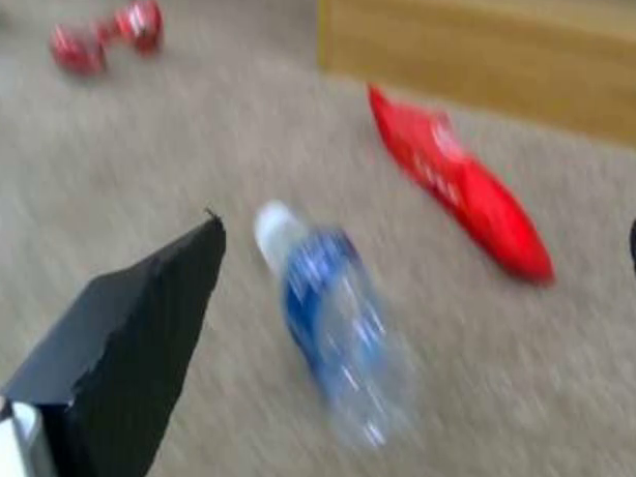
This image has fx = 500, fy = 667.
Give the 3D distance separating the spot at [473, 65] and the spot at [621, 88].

About 6.2in

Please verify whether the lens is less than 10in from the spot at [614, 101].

No

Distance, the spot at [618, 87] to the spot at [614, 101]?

About 0.5in

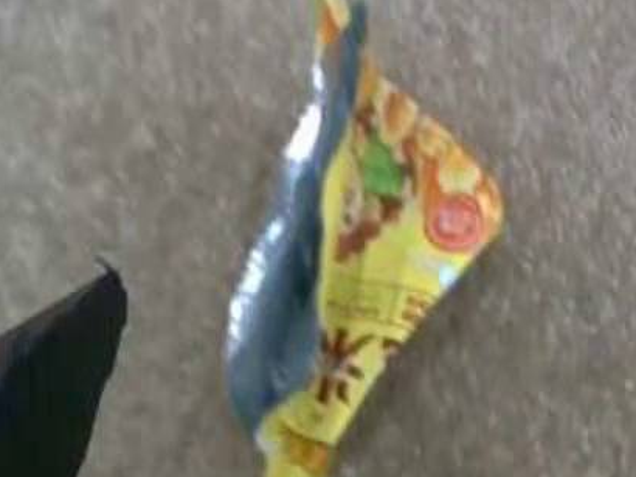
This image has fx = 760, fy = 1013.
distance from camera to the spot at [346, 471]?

About 7.9in

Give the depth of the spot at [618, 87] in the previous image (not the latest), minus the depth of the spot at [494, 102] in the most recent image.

8.9in

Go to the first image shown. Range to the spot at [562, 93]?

About 20.2in

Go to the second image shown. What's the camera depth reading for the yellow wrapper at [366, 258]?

About 8.4in

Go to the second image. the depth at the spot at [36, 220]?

About 9.1in

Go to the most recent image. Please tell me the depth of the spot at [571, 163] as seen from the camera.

About 10.0in

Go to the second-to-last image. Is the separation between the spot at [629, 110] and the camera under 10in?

No

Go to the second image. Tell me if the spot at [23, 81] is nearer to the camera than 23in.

Yes

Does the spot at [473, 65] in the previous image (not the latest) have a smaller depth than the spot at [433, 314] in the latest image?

No

